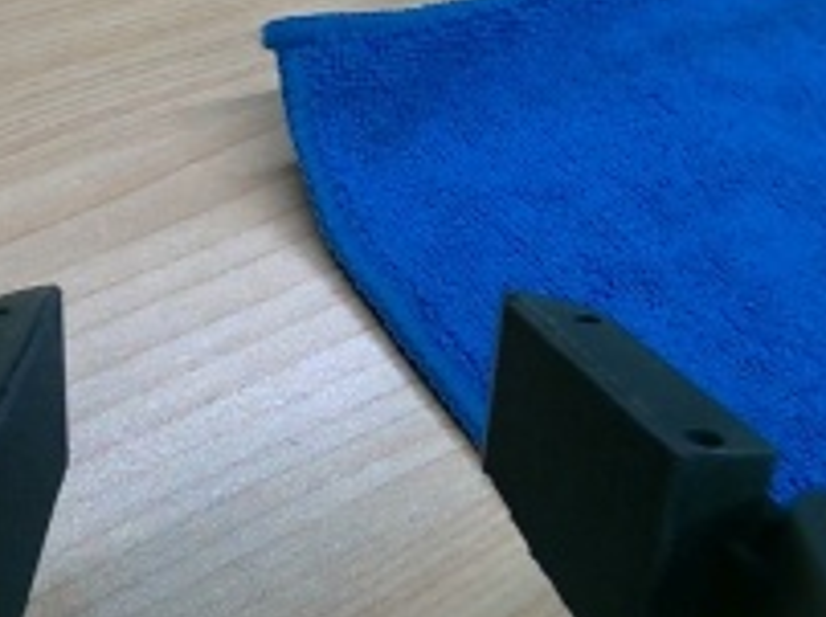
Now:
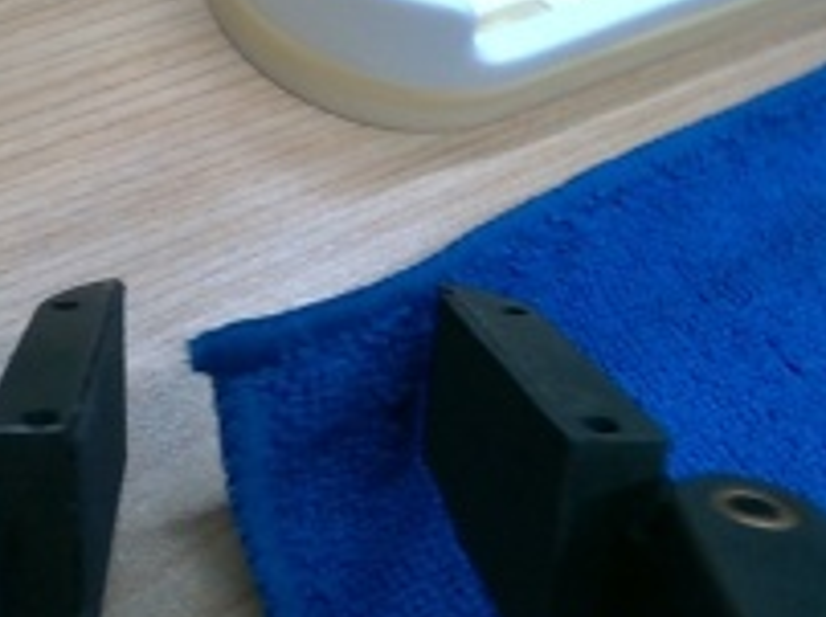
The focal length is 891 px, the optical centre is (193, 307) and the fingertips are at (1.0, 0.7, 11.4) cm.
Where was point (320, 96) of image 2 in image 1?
out of view
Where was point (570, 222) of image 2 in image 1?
[509, 11]
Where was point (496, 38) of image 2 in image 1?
out of view
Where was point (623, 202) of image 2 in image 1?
[548, 4]
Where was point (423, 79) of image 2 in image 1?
out of view
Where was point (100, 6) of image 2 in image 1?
out of view
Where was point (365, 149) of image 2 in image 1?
out of view
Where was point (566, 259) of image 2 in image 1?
[508, 36]
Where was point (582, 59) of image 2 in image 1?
out of view
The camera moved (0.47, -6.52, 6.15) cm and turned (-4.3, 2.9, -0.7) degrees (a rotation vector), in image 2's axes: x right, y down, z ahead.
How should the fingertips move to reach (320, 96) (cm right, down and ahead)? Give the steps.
In image 1: out of view, so can't triangulate
Estimated depth ≈ 14.5 cm
Right of the camera = (x - centre x) · depth / focal length = (320 - 193) · 14.5 / 891 = 2.1 cm
Down from the camera = (y - centre y) · depth / focal length = (96 - 307) · 14.5 / 891 = -3.4 cm
Offset = (right, down, depth) - fingertips = (2.1, -3.4, 14.5) - (1.0, 0.7, 11.4) = (1.1, -4.1, 3.1) cm
Would the fingertips close on that exact spot? no
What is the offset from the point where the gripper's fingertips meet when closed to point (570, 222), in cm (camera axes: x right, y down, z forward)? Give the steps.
In image 1: (509, 11)
Lens distortion: small
Corrected for the turn = (509, 11) rotated by (4.3, -2.9, 0.7) degrees = (471, -56)
Disparity in y = -56 - 222 = -278 px
Pixels from centre = -56 - 307 = -363 px
Depth = (focal length · move down - pixels from centre · move ahead) / disparity = (891 · (-6.52) - (-363) · 6.15) / (-278) = (-5809.32 - (-2232.45)) / (-278) = -3576.87 / (-278) = 12.9 cm
Right of the camera = (x - centre x) · depth / focal length = (570 - 193) · 12.9 / 891 = 5.5 cm
Down from the camera = (y - centre y) · depth / focal length = (222 - 307) · 12.9 / 891 = -1.2 cm
Offset = (right, down, depth) - fingertips = (5.5, -1.2, 12.9) - (1.0, 0.7, 11.4) = (4.5, -1.9, 1.5) cm
Would the fingertips close on that exact spot? no
